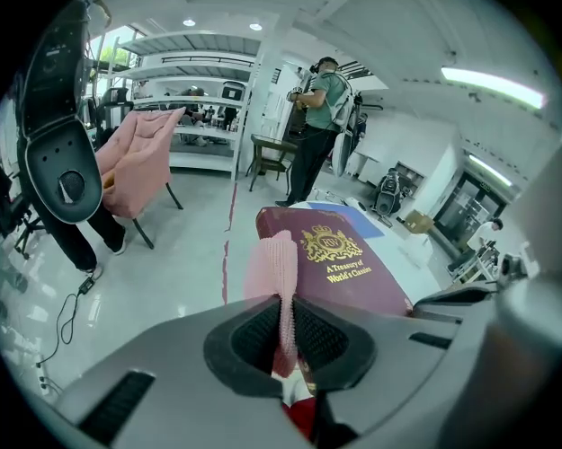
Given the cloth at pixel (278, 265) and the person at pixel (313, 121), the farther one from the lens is the person.
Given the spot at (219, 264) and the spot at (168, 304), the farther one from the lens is the spot at (219, 264).
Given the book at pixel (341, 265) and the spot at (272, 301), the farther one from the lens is the book at pixel (341, 265).
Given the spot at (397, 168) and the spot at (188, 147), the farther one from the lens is the spot at (397, 168).
